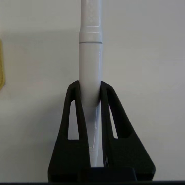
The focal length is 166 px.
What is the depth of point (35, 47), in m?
0.160
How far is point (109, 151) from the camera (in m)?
0.074
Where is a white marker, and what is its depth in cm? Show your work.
Location: (90, 64)
Edges: (79, 82), (100, 83)
Apparent size = sqrt((100 - 79)^2 + (83 - 82)^2) = 21 px
Physical size ≈ 1.4 cm
Depth = focal length * physical size / apparent size = 166 * 1.4 / 21 = 11.1 cm
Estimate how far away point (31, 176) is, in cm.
14.5
